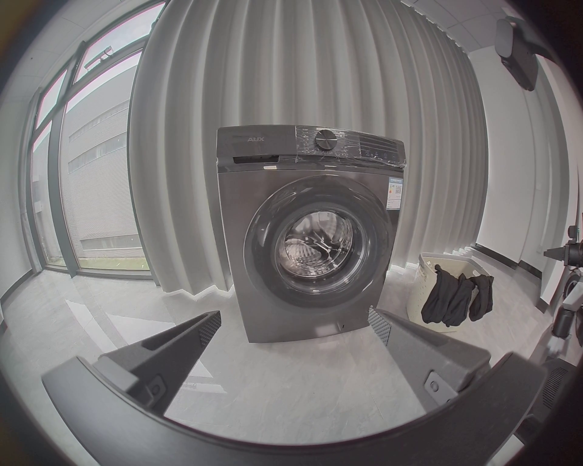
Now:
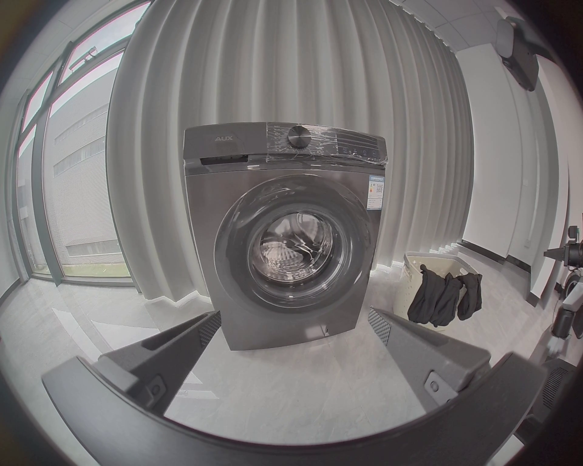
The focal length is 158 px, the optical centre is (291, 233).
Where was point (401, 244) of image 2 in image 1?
[416, 245]
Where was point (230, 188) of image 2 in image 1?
[260, 186]
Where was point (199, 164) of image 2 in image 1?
[231, 163]
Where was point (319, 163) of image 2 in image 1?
[342, 164]
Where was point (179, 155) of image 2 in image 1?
[206, 154]
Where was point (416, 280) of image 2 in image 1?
[431, 280]
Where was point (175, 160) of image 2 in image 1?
[199, 159]
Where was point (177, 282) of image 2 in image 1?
[196, 276]
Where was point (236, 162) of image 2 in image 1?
[266, 162]
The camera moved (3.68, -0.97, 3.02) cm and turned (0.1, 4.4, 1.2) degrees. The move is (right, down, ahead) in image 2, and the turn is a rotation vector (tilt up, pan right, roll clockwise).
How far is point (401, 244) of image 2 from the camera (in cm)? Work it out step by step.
In image 1: (416, 245)
Lens distortion: too large to triangulate
Depth ≈ 120.2 cm
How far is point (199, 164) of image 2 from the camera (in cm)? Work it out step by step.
In image 1: (231, 163)
Lens distortion: too large to triangulate
Depth ≈ 33.9 cm
